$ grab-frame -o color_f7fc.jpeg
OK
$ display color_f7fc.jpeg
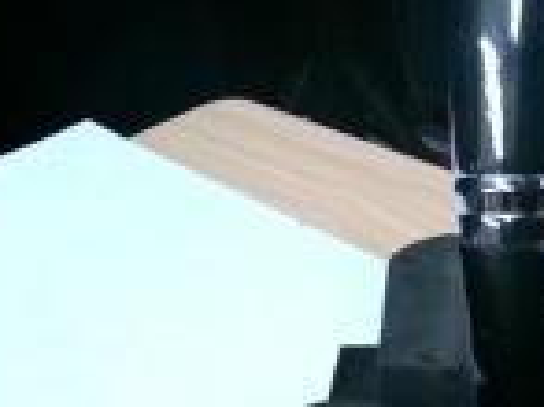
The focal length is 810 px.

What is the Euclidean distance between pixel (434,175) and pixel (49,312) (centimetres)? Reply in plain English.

I'd say 20.8 centimetres.

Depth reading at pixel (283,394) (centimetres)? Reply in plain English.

It's about 29.1 centimetres away.

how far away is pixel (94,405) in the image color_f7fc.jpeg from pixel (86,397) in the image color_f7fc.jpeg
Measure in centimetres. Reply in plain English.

Around 0.5 centimetres, point to point.

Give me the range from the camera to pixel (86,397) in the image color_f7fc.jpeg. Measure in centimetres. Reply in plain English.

Around 31.1 centimetres.

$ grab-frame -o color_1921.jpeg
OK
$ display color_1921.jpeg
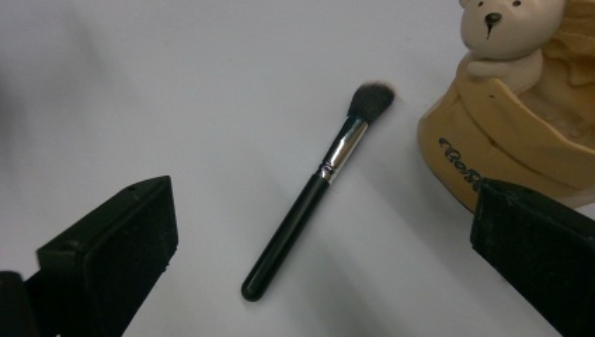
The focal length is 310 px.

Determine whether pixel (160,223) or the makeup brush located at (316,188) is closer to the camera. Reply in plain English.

Pixel (160,223), I think.

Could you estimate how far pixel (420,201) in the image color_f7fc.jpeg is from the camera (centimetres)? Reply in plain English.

I'd say 42.0 centimetres.

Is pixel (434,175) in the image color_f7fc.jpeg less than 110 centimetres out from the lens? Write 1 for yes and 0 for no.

1

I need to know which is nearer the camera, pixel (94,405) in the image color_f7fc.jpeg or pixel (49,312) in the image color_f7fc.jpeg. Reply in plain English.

Going with pixel (94,405) in the image color_f7fc.jpeg.

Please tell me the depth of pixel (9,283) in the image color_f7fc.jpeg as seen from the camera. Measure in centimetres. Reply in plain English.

Pixel (9,283) in the image color_f7fc.jpeg sits about 38.9 centimetres away.

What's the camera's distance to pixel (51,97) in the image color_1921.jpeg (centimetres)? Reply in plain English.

About 24.6 centimetres.

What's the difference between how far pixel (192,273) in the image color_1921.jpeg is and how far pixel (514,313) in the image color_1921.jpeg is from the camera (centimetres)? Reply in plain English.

Roughly 2.7 centimetres farther from the camera.

